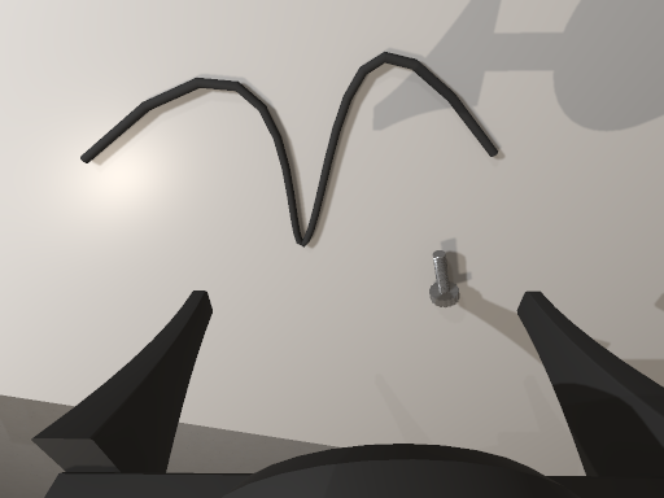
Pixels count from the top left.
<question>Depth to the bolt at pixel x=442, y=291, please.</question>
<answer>21.8 cm</answer>
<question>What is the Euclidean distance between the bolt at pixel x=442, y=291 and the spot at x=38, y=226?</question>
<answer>25.8 cm</answer>
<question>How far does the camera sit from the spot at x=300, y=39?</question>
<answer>14.8 cm</answer>
